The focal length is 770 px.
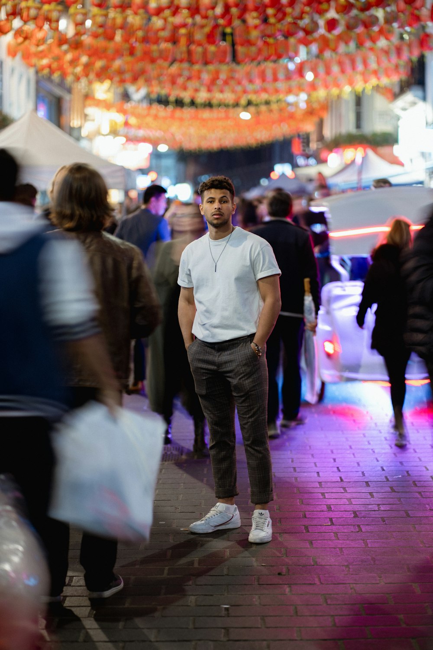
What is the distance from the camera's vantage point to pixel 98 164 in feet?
38.4

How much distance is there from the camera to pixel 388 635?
363cm

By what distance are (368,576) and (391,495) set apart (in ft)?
4.89

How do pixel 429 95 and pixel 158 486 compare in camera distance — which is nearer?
pixel 158 486

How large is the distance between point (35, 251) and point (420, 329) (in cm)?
225

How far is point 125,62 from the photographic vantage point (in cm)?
1764

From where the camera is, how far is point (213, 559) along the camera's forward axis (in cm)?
463

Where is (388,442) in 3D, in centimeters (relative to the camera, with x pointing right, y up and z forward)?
(162, -111, 729)

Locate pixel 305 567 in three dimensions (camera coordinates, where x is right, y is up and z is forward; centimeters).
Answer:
(52, -141, 448)

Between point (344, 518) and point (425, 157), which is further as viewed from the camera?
point (425, 157)

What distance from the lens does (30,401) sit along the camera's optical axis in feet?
8.90

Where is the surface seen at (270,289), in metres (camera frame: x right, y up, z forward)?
(0.33, 0.22, 4.74)

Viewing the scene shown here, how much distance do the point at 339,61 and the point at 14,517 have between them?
62.1ft

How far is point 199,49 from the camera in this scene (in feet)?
53.2

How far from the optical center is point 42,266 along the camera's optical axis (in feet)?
9.12

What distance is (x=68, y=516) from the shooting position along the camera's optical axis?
278cm

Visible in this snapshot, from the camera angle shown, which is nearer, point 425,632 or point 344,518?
point 425,632

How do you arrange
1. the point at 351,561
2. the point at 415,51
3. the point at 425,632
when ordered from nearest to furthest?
the point at 425,632 → the point at 351,561 → the point at 415,51

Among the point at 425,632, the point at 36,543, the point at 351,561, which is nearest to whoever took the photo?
the point at 36,543

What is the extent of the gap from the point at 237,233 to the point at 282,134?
103 feet

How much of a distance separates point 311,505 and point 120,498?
118 inches

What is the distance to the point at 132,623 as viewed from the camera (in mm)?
3822

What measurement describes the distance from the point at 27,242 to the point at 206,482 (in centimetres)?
385
